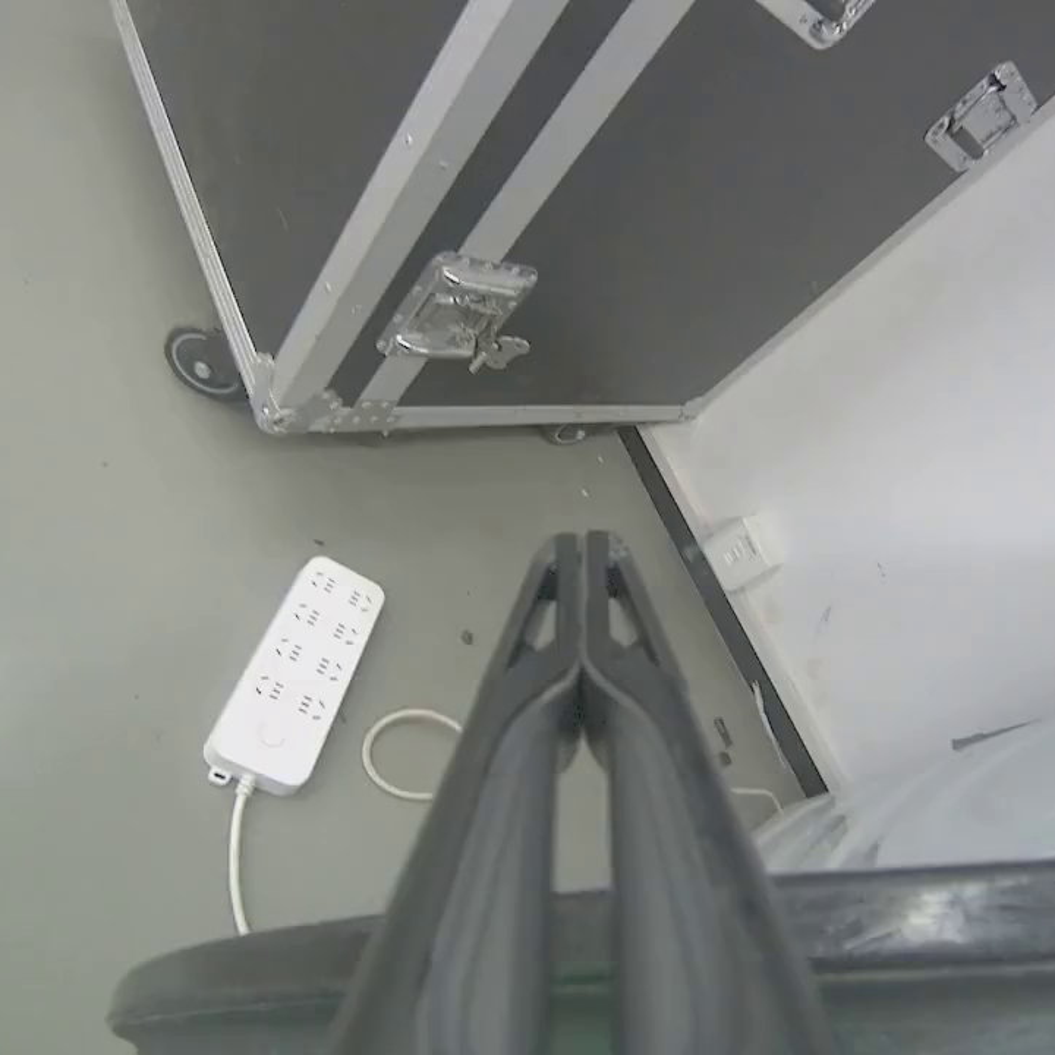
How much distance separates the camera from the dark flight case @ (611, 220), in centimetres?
Roughly 78.1 centimetres.
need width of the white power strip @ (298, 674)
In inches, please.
My estimate is 4.0 inches.
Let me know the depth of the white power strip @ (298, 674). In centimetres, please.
Its depth is about 72.7 centimetres.
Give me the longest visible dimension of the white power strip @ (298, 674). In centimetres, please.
That's around 25.0 centimetres.
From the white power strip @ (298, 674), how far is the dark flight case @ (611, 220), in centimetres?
About 58.5 centimetres apart.
